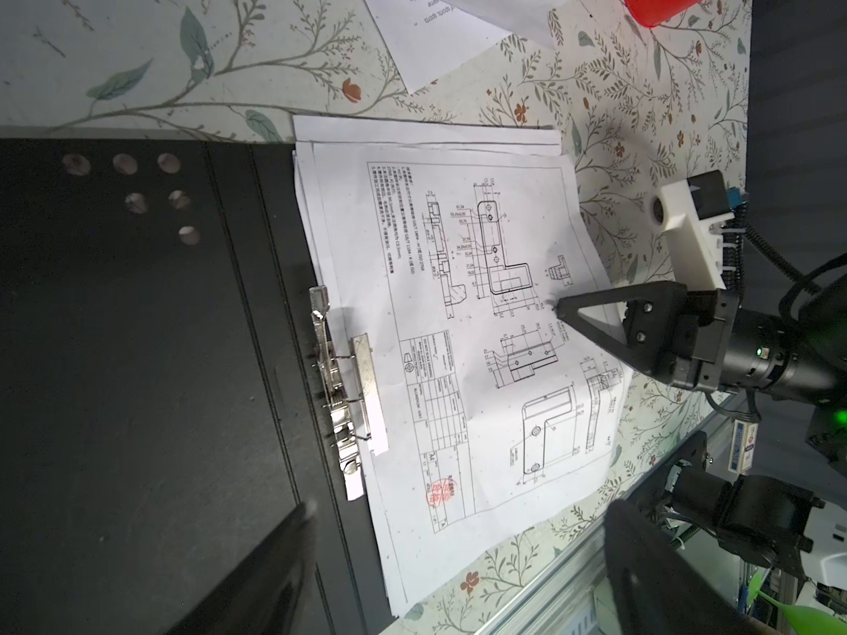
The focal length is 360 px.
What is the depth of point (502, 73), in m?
0.268
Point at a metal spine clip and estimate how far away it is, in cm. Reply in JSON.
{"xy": [338, 404], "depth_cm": 21.5}
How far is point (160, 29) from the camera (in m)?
0.158
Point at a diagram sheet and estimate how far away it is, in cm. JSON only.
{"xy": [451, 243], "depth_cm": 25.0}
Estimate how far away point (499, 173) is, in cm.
26.9
